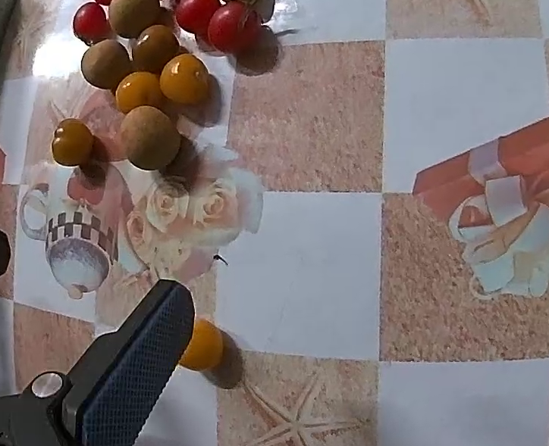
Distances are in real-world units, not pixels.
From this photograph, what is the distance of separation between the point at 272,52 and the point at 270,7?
23 millimetres

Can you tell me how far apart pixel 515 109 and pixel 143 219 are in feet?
0.528

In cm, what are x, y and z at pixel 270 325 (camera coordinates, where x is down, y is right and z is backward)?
(4.0, -0.3, -17.9)

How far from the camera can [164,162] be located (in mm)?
191

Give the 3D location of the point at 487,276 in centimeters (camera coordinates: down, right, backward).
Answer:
(2.1, 7.4, -15.3)

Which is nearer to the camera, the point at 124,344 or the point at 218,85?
the point at 124,344

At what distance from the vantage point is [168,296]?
0.108 meters

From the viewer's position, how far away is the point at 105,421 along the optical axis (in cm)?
8.1

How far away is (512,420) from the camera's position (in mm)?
145

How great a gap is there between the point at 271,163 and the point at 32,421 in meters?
0.135

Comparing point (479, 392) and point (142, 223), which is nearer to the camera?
point (479, 392)

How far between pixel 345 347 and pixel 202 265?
6.5 cm

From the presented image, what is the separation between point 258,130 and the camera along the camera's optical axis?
0.188 meters

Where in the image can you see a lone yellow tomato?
(202, 345)

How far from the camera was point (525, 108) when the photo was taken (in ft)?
0.501

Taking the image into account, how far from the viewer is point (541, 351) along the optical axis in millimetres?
144

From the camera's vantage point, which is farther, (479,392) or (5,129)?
(5,129)

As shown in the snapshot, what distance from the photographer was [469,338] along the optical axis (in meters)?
0.154
